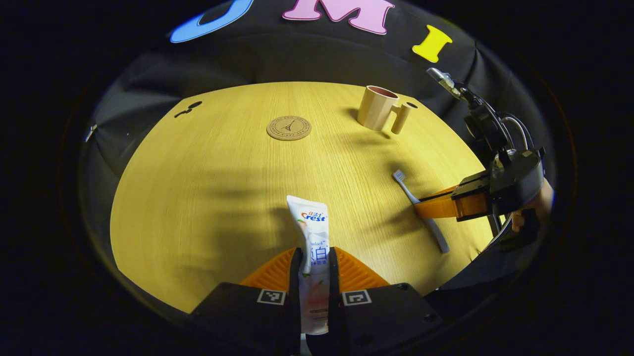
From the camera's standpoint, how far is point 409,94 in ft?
1.859

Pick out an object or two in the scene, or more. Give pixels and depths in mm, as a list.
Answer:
- toothbrush (435,232): 195 mm
- round cork coaster (289,127): 298 mm
- cup (377,107): 279 mm
- white toothpaste tube (312,232): 131 mm
- wooden desktop (223,168): 229 mm

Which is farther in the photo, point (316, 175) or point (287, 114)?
point (287, 114)

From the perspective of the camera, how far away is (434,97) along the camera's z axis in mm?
565

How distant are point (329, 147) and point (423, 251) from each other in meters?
0.256

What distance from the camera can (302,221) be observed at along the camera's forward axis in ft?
0.437

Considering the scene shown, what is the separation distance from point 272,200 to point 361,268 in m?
0.151

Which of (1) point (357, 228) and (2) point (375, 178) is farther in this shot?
(2) point (375, 178)

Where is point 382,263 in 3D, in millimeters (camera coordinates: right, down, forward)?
(86, 121, 169)

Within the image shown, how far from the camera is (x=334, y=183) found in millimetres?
236

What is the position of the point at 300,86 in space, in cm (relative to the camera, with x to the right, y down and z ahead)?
(-5.2, -37.2, 45.3)

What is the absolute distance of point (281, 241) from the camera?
177 millimetres

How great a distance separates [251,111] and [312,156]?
0.728 feet

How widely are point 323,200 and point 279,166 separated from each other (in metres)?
0.093

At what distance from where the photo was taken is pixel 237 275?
0.141 meters

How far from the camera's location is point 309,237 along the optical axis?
127 mm

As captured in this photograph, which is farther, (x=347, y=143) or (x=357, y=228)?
(x=347, y=143)

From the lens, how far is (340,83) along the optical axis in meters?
0.515
